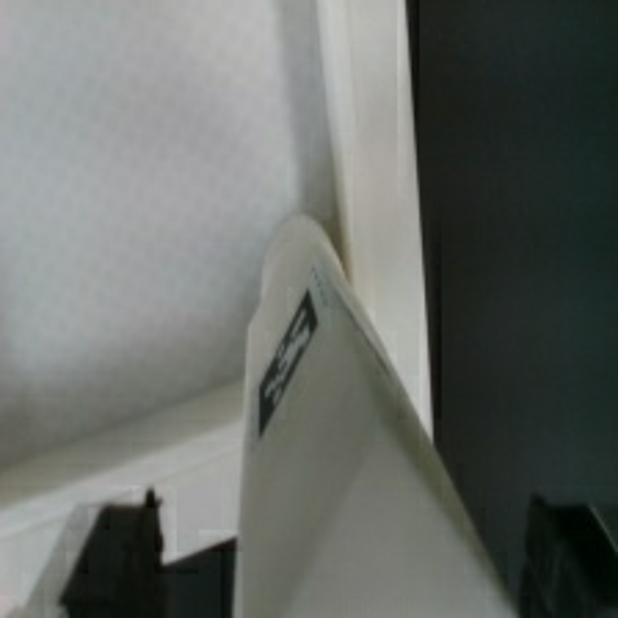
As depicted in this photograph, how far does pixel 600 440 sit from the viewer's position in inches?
8.68

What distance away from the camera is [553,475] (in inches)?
8.69

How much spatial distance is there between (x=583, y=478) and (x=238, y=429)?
6.95 inches

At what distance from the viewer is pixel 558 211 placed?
19.9 cm

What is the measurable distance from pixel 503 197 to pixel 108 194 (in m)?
0.168

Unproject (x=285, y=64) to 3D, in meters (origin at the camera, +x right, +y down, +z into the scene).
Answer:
(-0.011, -0.054, 0.175)

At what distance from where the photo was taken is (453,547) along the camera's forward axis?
0.066 m

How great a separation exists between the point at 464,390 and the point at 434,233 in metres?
0.047

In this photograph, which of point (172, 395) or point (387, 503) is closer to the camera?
point (387, 503)

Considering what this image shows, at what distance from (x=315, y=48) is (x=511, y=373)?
0.413 feet

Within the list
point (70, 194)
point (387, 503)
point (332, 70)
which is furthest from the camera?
point (70, 194)

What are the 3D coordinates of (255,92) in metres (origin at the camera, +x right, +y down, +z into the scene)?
(-0.023, -0.048, 0.175)

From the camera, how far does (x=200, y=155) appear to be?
17.7cm

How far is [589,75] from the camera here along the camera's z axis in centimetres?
19.1

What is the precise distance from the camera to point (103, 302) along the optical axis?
0.182 metres

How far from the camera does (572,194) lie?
0.198m

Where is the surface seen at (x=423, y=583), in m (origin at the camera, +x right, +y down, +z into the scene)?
(0.016, 0.023, 0.065)

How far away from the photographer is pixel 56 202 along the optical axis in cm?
17.4

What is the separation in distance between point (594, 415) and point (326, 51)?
0.169 m

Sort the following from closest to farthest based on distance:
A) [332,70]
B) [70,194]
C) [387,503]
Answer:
[387,503] → [332,70] → [70,194]

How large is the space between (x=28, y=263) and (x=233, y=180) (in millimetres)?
84

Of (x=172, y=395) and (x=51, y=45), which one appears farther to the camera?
(x=172, y=395)
